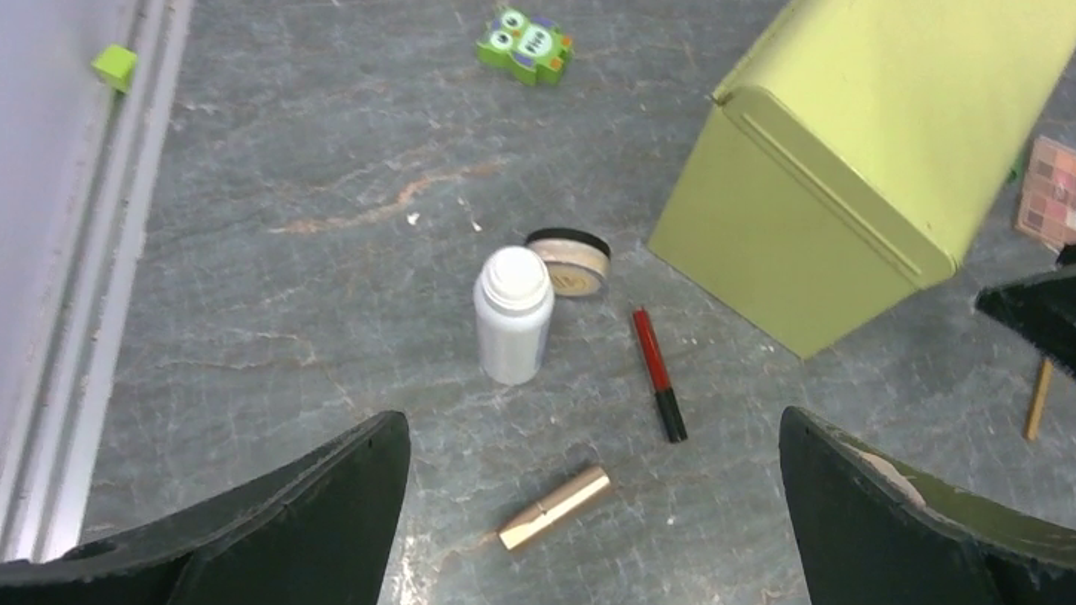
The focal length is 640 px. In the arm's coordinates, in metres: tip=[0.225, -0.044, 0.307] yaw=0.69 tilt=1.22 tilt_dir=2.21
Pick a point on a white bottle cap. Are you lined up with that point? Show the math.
White bottle cap: at (513, 278)
Where the gripper would land if lowered straight down: (539, 513)
Error right in the image ≈ -0.020 m
Error up in the image ≈ 0.102 m
Image right, in the arm's axes = (cos(yaw), sin(yaw)) = (cos(0.69), sin(0.69)) = (0.771, 0.637)
Image up, in the arm's axes = (-sin(yaw), cos(yaw)) = (-0.637, 0.771)
Move = error right · image right + error up · image up = -0.020 · (0.771, 0.637) + 0.102 · (-0.637, 0.771) = (-0.080, 0.066) m
Goal = tip + move = (0.225, -0.044) + (-0.080, 0.066) = (0.145, 0.022) m
Distance to move = √((-0.080)² + 0.066²) = 0.104 m
Lined up (within 0.02 m)? 0.104 ≥ 0.02, so no
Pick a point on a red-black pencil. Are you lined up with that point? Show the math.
Red-black pencil: at (666, 400)
Where the gripper would land if lowered straight down: (539, 513)
Error right in the image ≈ 0.088 m
Error up in the image ≈ 0.079 m
Image right, in the arm's axes = (cos(yaw), sin(yaw)) = (cos(0.69), sin(0.69)) = (0.771, 0.637)
Image up, in the arm's axes = (-sin(yaw), cos(yaw)) = (-0.637, 0.771)
Move = error right · image right + error up · image up = 0.088 · (0.771, 0.637) + 0.079 · (-0.637, 0.771) = (0.018, 0.117) m
Goal = tip + move = (0.225, -0.044) + (0.018, 0.117) = (0.243, 0.073) m
Distance to move = √(0.018² + 0.117²) = 0.118 m
Lined up (within 0.02 m)? 0.118 ≥ 0.02, so no
